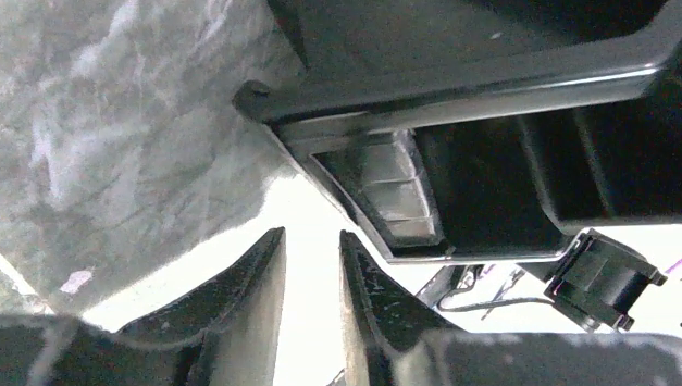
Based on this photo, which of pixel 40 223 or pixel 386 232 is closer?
pixel 40 223

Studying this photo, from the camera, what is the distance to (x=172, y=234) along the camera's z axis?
13.0 centimetres

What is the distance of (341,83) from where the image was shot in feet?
0.298

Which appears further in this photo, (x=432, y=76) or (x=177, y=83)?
(x=177, y=83)

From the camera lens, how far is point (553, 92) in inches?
2.88

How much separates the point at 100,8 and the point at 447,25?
63mm

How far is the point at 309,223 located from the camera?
18.6 cm

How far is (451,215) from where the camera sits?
0.505 feet

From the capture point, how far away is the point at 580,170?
12.5 cm

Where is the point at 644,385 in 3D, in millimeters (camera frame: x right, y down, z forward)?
(20, 13, 32)

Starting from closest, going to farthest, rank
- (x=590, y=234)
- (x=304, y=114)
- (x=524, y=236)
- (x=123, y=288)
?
(x=304, y=114) < (x=123, y=288) < (x=524, y=236) < (x=590, y=234)

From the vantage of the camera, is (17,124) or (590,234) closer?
(17,124)

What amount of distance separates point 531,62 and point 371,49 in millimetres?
31

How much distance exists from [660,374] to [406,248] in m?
0.125

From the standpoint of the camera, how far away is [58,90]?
84 millimetres

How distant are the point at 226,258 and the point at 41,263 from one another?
0.200 ft

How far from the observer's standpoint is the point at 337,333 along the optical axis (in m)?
0.299

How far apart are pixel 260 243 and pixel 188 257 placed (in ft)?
0.092

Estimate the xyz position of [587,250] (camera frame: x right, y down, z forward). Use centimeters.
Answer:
(23.6, 5.5, 45.3)

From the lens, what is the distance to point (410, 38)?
0.291 feet

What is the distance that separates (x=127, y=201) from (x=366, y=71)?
65 millimetres

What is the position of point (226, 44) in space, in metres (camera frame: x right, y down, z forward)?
(-0.026, -0.034, 0.106)

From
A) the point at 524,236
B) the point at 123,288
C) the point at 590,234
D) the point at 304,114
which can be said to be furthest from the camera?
the point at 590,234
